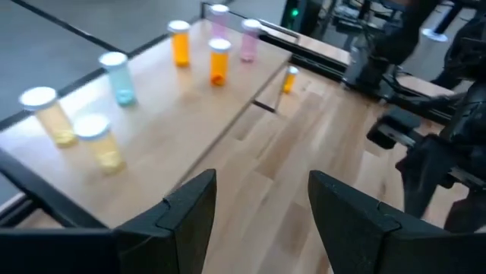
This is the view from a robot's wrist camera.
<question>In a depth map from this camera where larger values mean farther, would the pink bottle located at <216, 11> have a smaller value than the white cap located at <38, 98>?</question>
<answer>No</answer>
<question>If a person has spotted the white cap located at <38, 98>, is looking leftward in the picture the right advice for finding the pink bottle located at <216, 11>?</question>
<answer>No</answer>
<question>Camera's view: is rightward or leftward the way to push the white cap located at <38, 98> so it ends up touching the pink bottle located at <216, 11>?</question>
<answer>Rightward</answer>
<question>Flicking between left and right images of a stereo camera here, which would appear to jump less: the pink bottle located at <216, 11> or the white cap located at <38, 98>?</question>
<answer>The pink bottle</answer>
